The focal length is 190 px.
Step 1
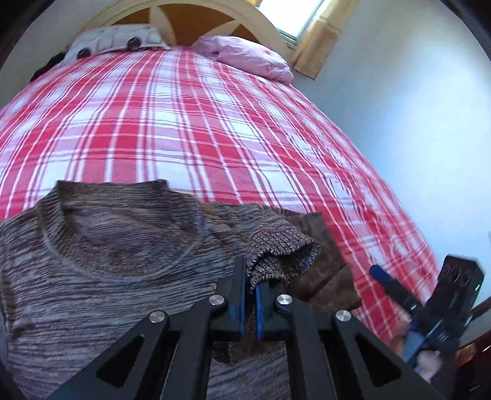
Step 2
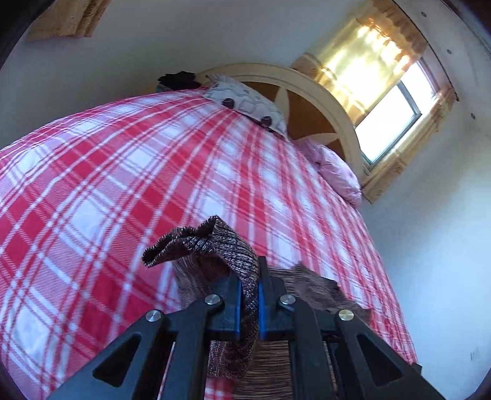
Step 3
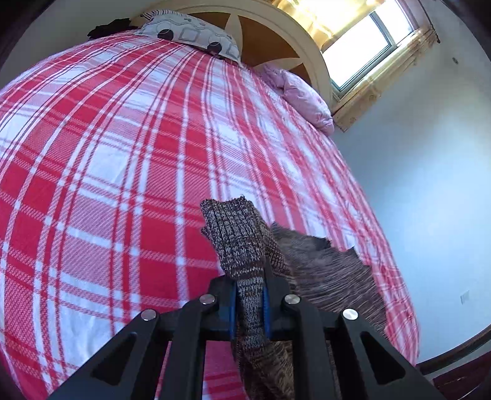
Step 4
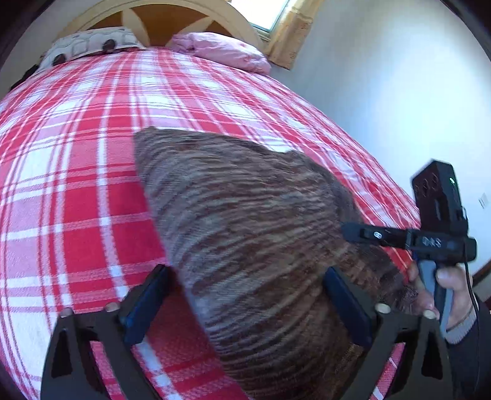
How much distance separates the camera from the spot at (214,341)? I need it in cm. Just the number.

7.0

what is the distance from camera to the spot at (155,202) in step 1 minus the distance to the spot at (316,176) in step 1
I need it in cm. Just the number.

-19.3

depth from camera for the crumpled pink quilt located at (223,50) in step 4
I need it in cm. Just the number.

80.3

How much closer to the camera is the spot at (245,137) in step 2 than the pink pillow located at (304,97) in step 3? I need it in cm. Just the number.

21.7

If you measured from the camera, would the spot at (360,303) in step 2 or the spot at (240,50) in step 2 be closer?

spot at (360,303) in step 2

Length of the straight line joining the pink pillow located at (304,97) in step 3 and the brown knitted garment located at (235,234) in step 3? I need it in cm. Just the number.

115.0

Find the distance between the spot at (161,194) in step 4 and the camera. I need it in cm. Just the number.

9.8

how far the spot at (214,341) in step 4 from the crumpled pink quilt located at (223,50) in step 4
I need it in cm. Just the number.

114.6

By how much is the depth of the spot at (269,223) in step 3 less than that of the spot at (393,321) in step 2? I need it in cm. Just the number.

25.4

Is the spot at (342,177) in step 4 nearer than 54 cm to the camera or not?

yes

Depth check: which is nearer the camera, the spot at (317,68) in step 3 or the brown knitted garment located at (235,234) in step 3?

brown knitted garment located at (235,234) in step 3

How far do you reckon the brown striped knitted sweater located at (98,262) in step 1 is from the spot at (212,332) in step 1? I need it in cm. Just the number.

12.9

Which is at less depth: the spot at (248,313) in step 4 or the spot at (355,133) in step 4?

spot at (248,313) in step 4

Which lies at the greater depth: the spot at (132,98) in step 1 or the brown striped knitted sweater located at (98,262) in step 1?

spot at (132,98) in step 1

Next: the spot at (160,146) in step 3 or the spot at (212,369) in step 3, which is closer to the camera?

spot at (212,369) in step 3

